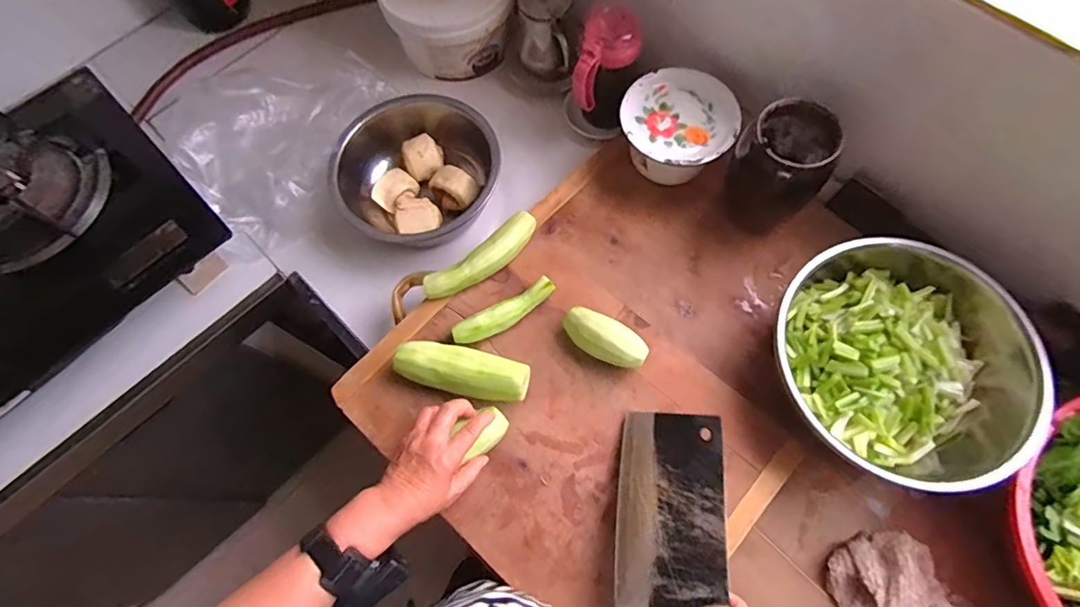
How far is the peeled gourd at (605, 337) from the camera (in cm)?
57.8
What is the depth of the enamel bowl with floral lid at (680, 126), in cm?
68.4
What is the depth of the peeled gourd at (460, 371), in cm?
56.4
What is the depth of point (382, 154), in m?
0.68
